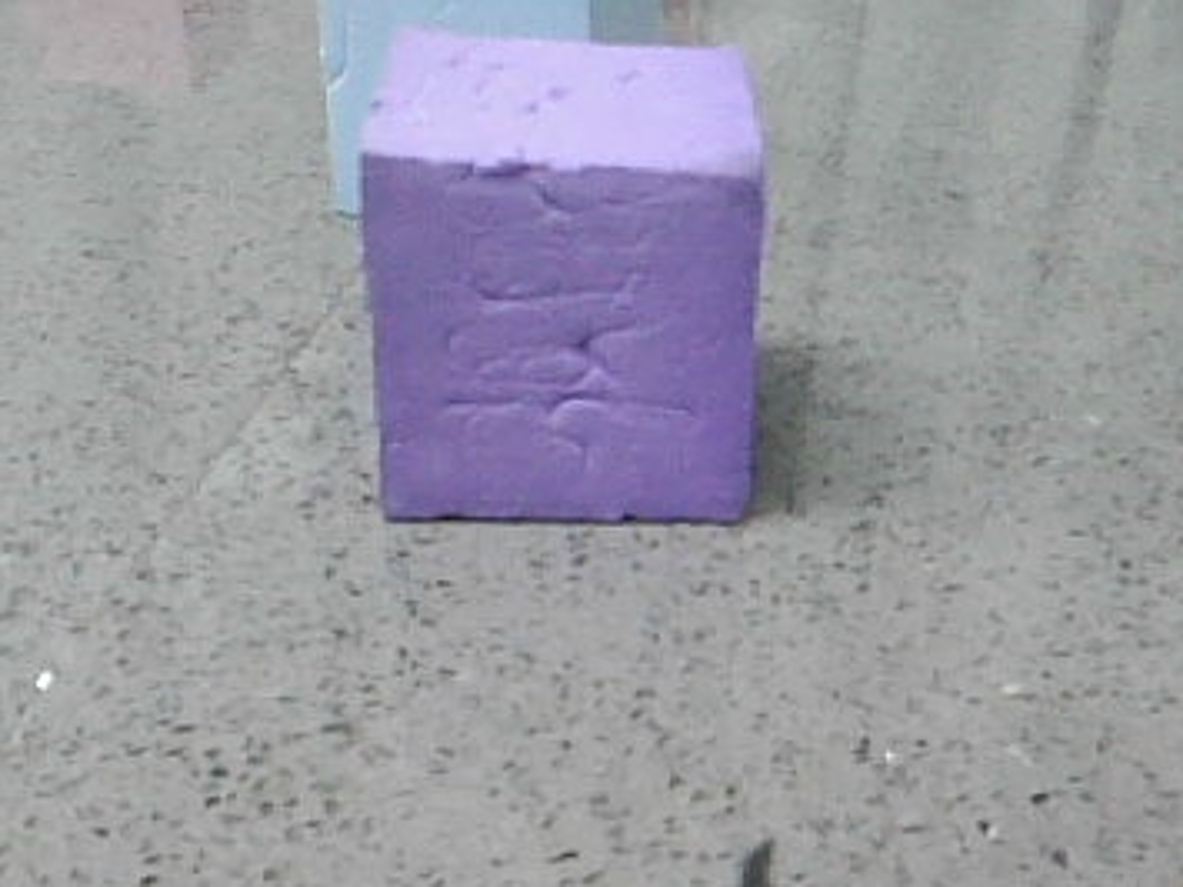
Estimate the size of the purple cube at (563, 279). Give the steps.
Actual span: about 7.9 cm
Edges: (563, 45), (563, 518)
Apparent span = 518 - 45 = 473 px
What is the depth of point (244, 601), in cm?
24.5
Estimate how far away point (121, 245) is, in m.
0.350
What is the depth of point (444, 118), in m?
0.244
